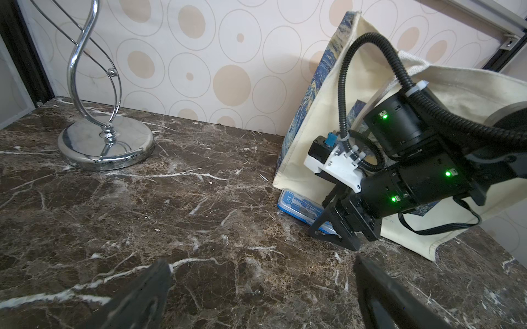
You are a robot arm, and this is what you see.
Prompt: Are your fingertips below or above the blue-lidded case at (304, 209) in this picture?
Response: Below

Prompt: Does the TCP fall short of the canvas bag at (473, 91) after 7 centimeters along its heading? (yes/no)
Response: Yes

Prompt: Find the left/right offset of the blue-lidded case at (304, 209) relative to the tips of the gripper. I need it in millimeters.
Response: Right 84 millimeters

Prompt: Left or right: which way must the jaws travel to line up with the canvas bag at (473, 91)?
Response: Right

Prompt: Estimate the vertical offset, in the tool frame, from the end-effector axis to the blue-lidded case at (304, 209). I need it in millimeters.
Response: Down 148 millimeters

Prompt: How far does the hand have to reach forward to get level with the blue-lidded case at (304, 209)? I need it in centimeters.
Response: About 22 centimeters

